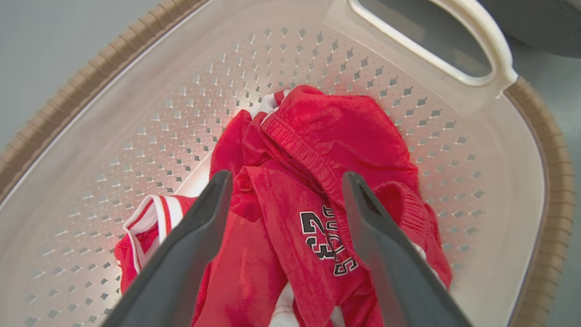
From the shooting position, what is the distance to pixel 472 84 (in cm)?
14.8

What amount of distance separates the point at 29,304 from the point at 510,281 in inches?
10.08

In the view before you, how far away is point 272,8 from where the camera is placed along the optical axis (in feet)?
0.559

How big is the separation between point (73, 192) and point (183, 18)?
0.117m

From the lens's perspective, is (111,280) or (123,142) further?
(111,280)

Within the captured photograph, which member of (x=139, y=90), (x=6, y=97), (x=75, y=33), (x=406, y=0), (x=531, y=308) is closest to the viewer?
(x=531, y=308)

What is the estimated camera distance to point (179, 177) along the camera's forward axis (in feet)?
0.720

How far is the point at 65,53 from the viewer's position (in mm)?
274

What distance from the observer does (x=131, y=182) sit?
0.599 feet

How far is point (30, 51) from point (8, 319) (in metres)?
0.277

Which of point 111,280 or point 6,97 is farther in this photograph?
point 6,97

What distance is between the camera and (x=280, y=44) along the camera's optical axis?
19.2 cm

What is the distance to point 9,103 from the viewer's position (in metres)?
0.251

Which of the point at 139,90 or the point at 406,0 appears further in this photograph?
the point at 406,0

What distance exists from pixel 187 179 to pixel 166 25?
0.121 m

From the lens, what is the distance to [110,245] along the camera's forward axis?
185 mm

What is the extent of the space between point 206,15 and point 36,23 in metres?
0.266

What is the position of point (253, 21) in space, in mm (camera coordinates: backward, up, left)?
(-176, 92, 24)

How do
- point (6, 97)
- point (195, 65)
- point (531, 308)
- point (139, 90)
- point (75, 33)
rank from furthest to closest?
point (75, 33) > point (6, 97) > point (195, 65) > point (139, 90) > point (531, 308)

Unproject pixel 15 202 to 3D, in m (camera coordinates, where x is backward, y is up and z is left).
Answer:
(-0.121, -0.019, 0.131)

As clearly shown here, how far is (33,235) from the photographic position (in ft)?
0.442

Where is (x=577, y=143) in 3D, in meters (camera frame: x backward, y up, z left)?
(-0.245, 0.018, -0.259)

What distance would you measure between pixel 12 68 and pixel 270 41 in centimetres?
28.3
